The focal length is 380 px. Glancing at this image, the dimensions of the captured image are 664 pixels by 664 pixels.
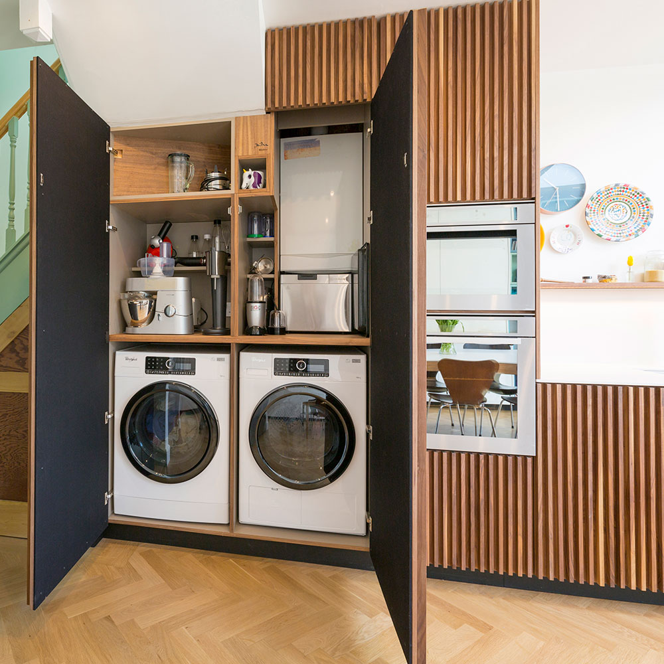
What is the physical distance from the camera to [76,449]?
1717mm

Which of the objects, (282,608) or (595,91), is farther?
(595,91)

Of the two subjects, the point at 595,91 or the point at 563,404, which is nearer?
the point at 563,404

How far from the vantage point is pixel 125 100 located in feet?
6.45

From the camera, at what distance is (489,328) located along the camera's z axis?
5.62 ft

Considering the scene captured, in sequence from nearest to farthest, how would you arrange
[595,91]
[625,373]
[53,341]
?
[53,341] → [625,373] → [595,91]

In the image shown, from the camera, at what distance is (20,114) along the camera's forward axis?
242 centimetres

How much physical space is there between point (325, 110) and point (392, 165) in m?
1.04

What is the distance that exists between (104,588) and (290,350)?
53.9 inches

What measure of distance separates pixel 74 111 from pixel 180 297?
93 cm

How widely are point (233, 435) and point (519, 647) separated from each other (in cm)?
148

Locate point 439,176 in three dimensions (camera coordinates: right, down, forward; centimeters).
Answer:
(50, -72, 175)

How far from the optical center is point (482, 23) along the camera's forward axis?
1739mm

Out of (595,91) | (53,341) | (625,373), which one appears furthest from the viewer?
(595,91)

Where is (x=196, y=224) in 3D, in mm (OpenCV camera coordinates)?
(-900, -715, 2508)

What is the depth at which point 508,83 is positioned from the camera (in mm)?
1709

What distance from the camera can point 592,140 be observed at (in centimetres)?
228

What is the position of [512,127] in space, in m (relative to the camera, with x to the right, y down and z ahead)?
(0.81, -0.92, 1.71)

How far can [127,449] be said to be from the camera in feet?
6.64

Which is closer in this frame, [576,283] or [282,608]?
[282,608]

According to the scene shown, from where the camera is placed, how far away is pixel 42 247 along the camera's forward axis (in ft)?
4.84

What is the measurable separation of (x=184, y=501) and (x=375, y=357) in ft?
4.20

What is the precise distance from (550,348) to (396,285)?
4.90ft
